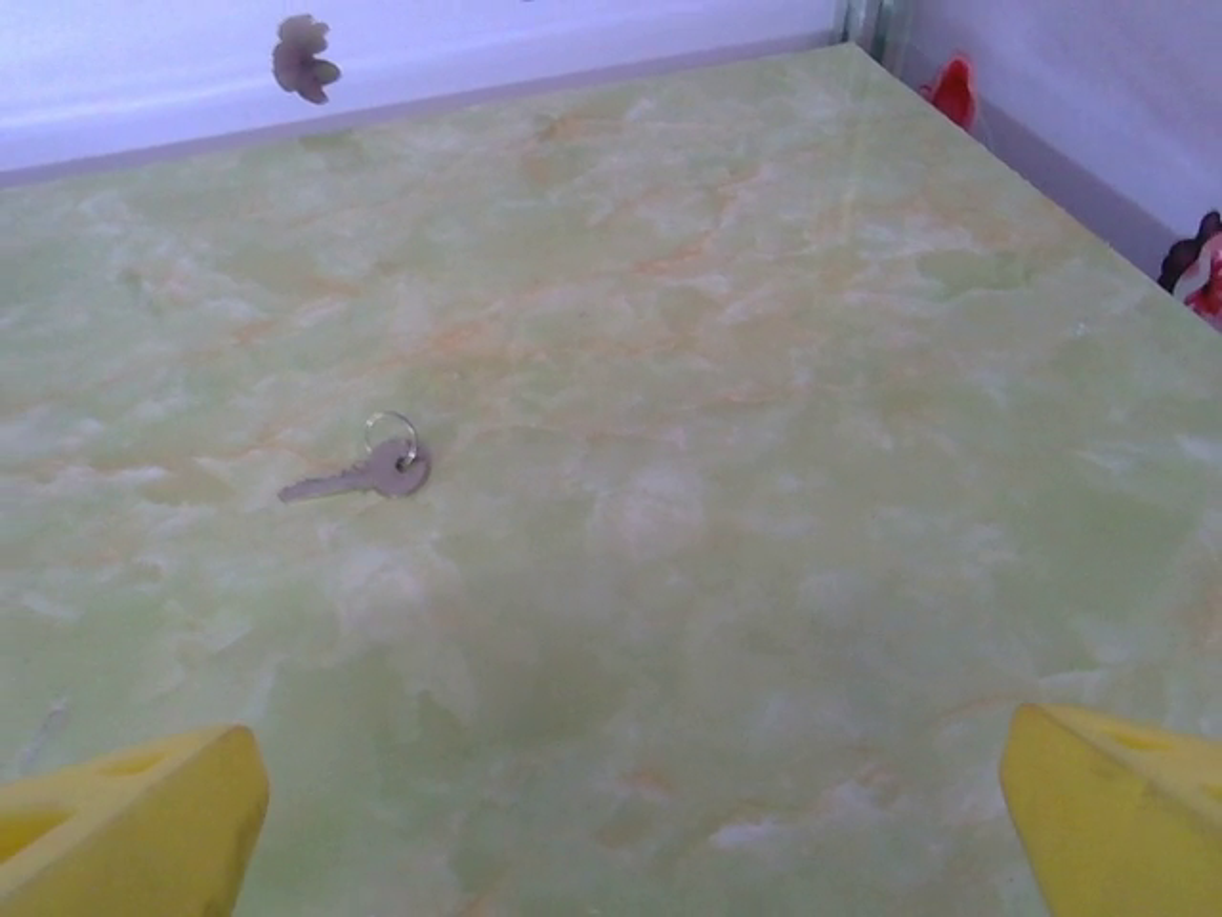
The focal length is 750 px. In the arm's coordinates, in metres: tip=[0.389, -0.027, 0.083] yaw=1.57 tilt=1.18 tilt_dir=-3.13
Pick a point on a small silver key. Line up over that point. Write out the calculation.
Small silver key: at (365, 472)
Going straight down, the gripper lands at: (648, 896)
Offset right in the image ≈ -0.081 m
Offset up in the image ≈ 0.114 m
Image right, in the arm's axes = (cos(yaw), sin(yaw)) = (cos(1.57), sin(1.57)) = (0.001, 1.000)
Image up, in the arm's axes = (-sin(yaw), cos(yaw)) = (-1.000, 0.001)
Move = offset right × image right + offset up × image up = -0.081 × (0.001, 1.000) + 0.114 × (-1.000, 0.001) = (-0.114, -0.081) m
New position = tip + move = (0.389, -0.027) + (-0.114, -0.081) = (0.275, -0.108) m
Distance to move = √((-0.114)² + (-0.081)²) = 0.140 m
Lined up before the move (within 0.02 m)? 0.140 ≥ 0.02, so no
